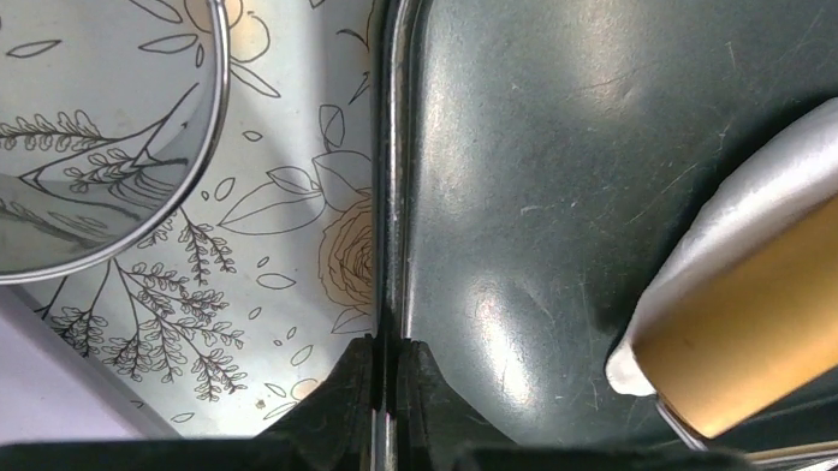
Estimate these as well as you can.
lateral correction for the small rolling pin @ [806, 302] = Right.
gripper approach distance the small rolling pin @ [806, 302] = 1 cm.
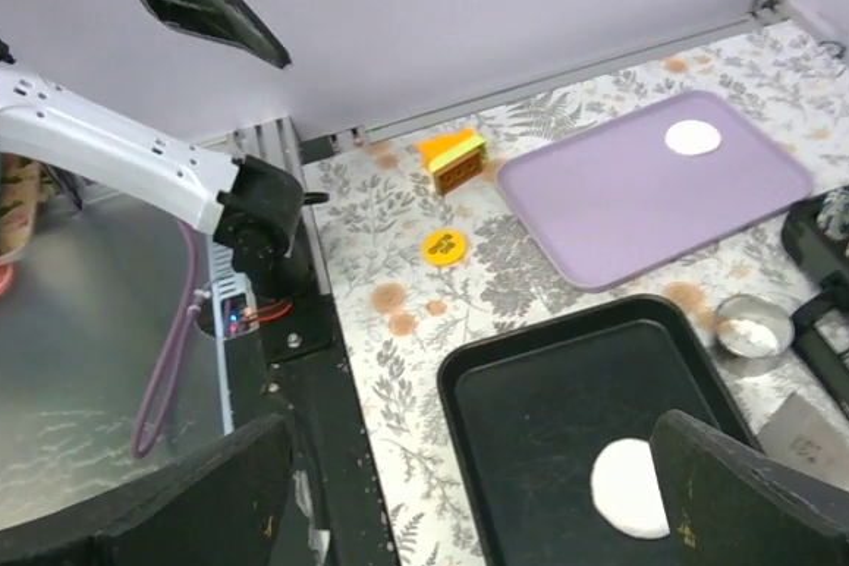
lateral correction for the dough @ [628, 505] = Right.
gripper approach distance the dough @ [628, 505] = 14 cm.
